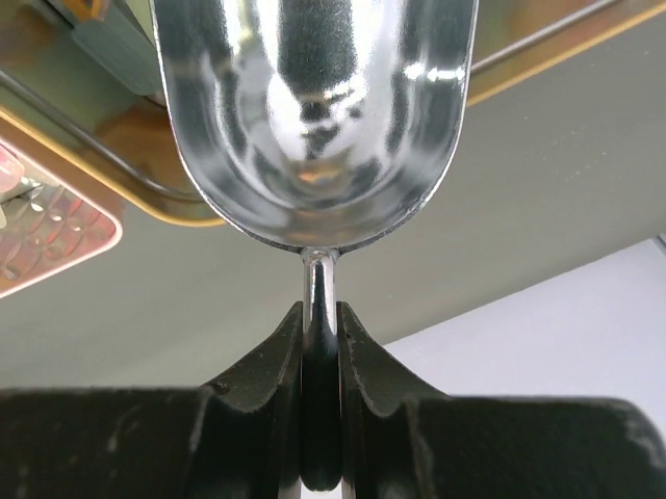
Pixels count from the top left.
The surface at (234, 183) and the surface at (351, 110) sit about three centimetres from each other.
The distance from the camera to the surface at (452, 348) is forty-nine centimetres.
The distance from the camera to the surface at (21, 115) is nine centimetres.
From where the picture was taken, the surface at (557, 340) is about forty-six centimetres away.
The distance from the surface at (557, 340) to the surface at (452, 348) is twelve centimetres.
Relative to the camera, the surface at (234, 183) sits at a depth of ten centimetres.
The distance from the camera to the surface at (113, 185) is eleven centimetres.
